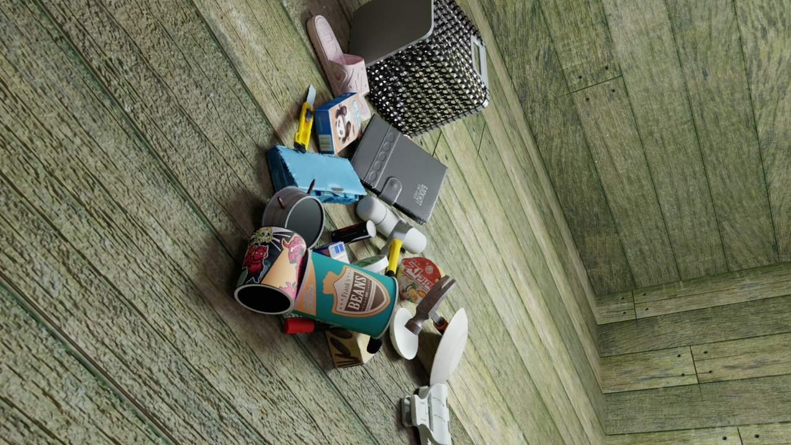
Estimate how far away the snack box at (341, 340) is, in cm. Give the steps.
Edge pixels: (322, 245), (353, 366)
Actual span parallel to the image plane ≈ 21.2 cm
Apparent span = sqrt((353 - 322)^2 + (366 - 245)^2) = 125 px
Focal length ≈ 570 px
Depth = focal length * actual span / apparent span = 570 * 21.2 / 125 = 96.7 cm
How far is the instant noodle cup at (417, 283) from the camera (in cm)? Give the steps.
Edge pixels: (396, 275), (444, 275)
Actual span parallel to the image plane ≈ 10.6 cm
Apparent span = 444 - 396 = 48 px
Depth = focal length * actual span / apparent span = 570 * 10.6 / 48 = 125.9 cm
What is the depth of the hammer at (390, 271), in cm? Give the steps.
Edge pixels: (403, 220), (368, 352)
Actual span parallel to the image plane ≈ 24.9 cm
Apparent span = sqrt((403 - 368)^2 + (352 - 220)^2) = 137 px
Depth = focal length * actual span / apparent span = 570 * 24.9 / 137 = 103.6 cm
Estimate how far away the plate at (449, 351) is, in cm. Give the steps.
Edge pixels: (463, 308), (434, 384)
Actual span parallel to the image plane ≈ 18.0 cm
Apparent span = sqrt((463 - 434)^2 + (384 - 308)^2) = 81 px
Depth = focal length * actual span / apparent span = 570 * 18.0 / 81 = 126.7 cm
